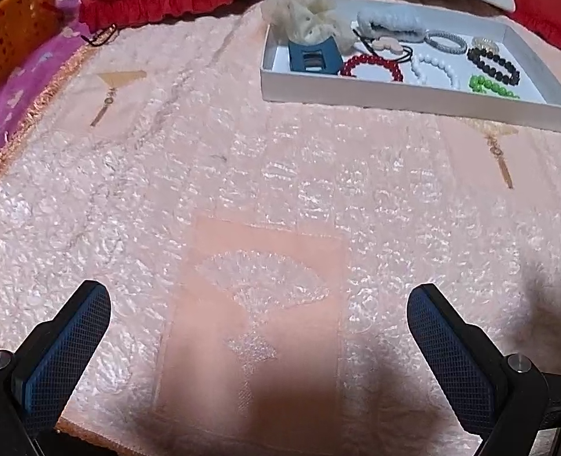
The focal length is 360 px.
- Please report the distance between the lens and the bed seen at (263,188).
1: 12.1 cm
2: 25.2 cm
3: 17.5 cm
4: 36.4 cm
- 2
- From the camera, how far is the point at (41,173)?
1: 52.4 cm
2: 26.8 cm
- 2
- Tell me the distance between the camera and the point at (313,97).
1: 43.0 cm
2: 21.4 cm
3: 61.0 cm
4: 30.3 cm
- 4
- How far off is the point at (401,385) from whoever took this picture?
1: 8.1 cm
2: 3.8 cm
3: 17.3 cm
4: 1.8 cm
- 3
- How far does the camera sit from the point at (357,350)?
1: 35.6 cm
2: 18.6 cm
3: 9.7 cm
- 2
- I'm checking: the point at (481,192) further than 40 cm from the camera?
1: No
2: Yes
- 1
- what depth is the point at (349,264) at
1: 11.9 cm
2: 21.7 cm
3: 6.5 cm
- 2
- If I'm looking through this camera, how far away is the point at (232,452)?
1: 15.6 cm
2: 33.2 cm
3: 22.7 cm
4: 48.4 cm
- 1
